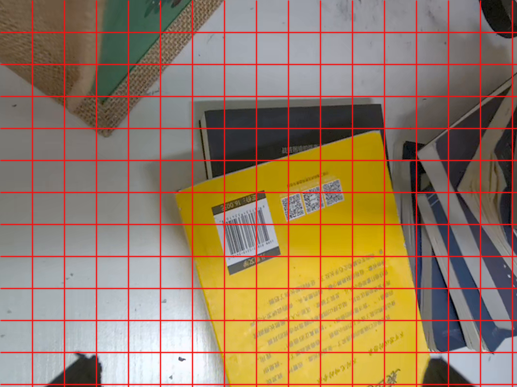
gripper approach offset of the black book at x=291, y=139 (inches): 6.1
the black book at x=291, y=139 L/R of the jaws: right
